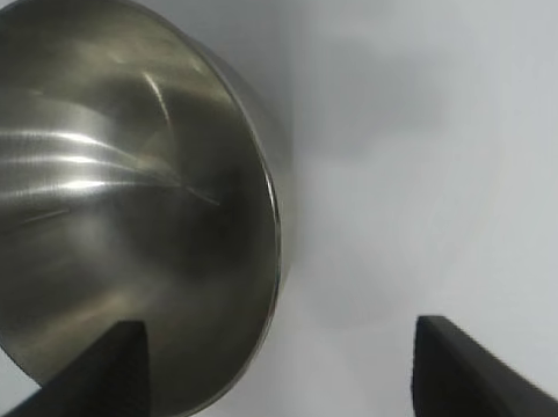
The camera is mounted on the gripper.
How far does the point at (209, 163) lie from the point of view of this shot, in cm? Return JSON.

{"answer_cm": 33}

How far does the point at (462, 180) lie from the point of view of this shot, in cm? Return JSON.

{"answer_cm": 29}

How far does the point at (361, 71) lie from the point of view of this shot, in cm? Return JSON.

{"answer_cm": 30}

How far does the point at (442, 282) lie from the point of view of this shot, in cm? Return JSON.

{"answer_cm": 30}

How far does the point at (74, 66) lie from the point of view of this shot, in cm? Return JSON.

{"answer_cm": 31}

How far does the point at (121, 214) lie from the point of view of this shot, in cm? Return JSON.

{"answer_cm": 35}

